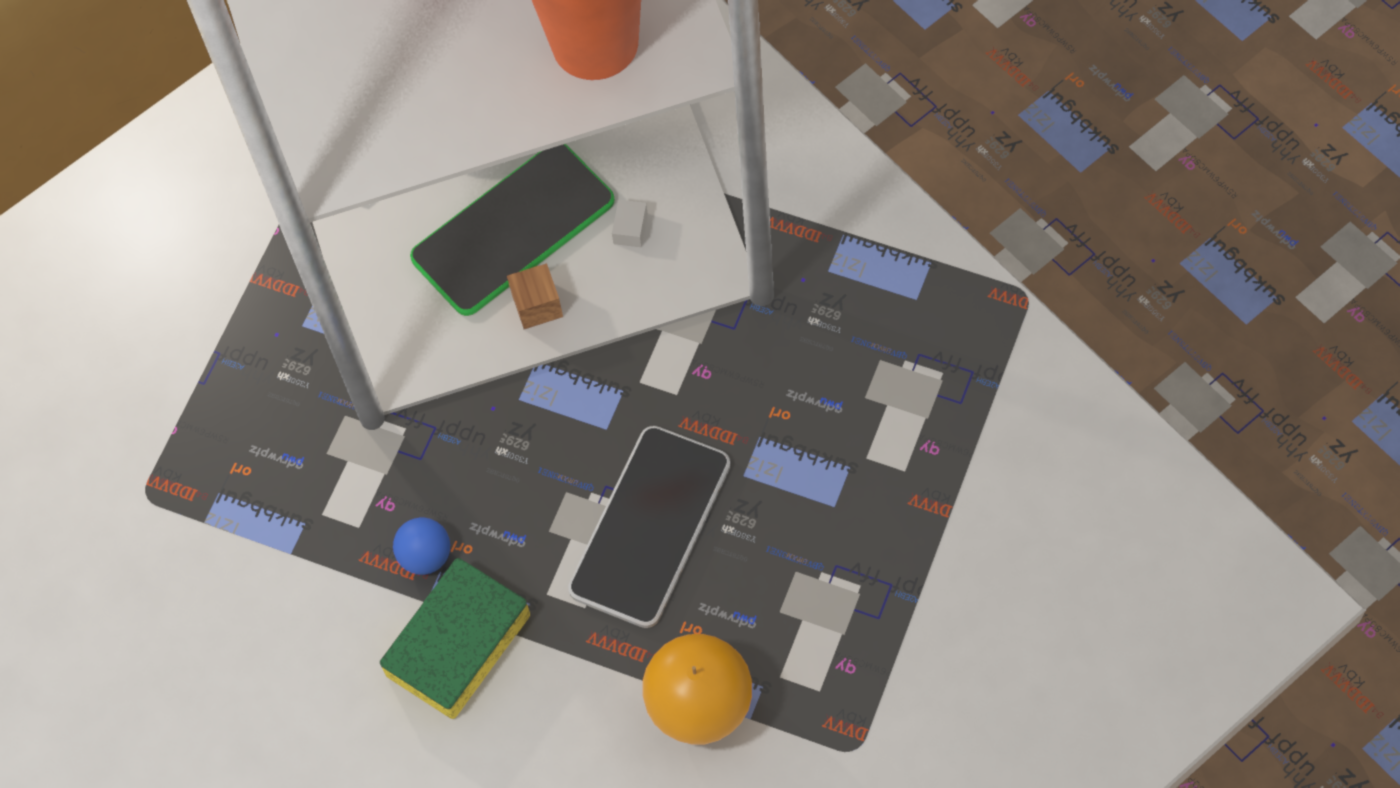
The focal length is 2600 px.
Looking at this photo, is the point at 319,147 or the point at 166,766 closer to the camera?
the point at 319,147

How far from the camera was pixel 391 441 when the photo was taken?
188.4 centimetres

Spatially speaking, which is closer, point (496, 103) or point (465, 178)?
point (496, 103)

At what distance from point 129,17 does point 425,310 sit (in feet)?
1.28

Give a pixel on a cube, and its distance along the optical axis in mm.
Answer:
(535, 296), 1887 mm

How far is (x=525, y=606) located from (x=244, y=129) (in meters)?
0.44

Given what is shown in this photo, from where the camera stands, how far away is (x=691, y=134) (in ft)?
6.47

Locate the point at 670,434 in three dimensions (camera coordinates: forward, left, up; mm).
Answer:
(1866, 21, -29)

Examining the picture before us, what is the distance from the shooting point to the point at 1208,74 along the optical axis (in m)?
2.73

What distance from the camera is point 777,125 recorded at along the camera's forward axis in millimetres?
1980

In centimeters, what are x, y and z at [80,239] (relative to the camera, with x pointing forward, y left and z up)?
(196.8, 46.8, 11.7)

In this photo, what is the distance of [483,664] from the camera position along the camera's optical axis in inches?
70.25

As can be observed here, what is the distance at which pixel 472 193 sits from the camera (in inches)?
77.22

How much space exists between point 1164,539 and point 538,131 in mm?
535

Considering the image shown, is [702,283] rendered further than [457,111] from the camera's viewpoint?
Yes

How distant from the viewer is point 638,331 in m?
1.91

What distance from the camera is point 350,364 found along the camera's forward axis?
5.872 feet

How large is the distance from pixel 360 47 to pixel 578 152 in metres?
0.33
